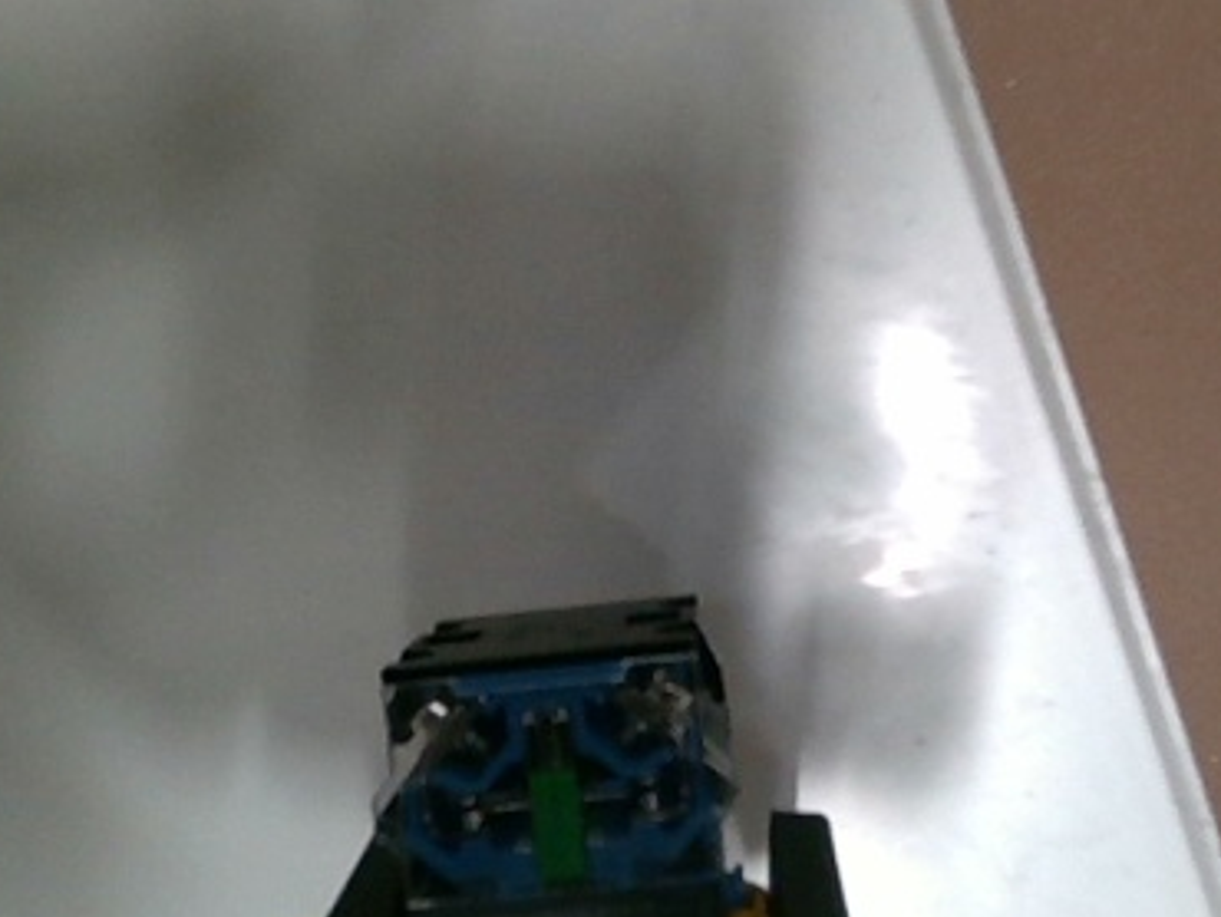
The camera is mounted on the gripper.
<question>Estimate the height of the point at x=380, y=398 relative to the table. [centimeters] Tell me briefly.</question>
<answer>Relative to the table, the height of the point at x=380, y=398 is 0.0 cm.</answer>
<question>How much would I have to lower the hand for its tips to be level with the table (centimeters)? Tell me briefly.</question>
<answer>The tool tip's height over the table is 1.5 cm.</answer>
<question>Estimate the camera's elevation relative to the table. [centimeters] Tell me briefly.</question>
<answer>The lens's height over the table is 17.4 cm.</answer>
